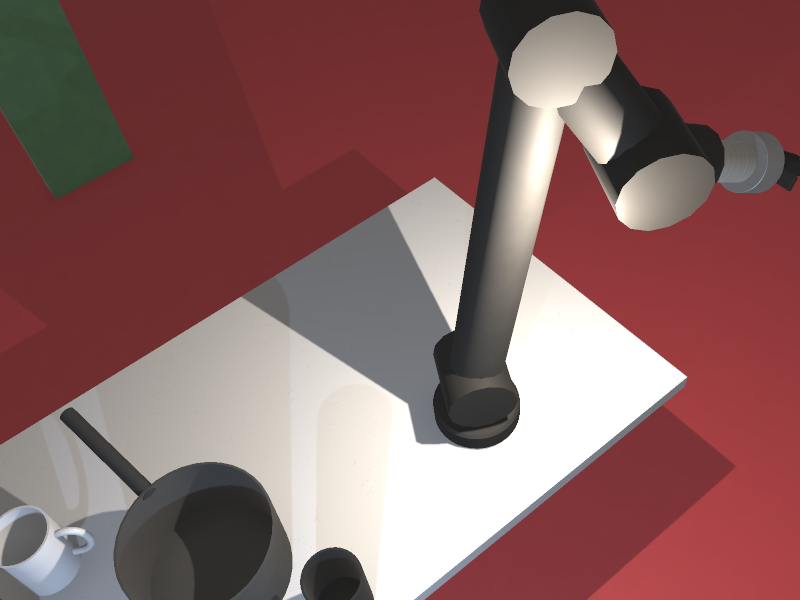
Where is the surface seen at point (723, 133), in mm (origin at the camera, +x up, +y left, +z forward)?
(530, -1030, 2600)

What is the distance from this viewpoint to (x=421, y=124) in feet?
9.177

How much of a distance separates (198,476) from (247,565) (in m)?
0.135

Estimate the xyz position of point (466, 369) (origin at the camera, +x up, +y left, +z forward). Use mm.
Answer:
(-90, -86, 1057)

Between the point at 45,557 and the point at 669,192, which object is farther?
the point at 45,557

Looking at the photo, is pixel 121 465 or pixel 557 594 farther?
pixel 557 594

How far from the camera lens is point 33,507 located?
1.064 metres

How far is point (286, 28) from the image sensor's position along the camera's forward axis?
3267 millimetres

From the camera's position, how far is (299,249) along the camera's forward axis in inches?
98.06

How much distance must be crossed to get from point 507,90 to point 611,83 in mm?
92

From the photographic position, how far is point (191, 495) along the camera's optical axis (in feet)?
3.628

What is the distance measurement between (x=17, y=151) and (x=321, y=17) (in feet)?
4.165

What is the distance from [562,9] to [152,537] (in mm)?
837

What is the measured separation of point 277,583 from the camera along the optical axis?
1020mm

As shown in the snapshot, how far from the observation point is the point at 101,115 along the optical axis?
2.683 metres

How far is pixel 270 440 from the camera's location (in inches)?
47.35

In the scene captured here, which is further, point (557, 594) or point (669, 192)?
point (557, 594)

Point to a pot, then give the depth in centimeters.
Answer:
(194,531), 112.1 centimeters
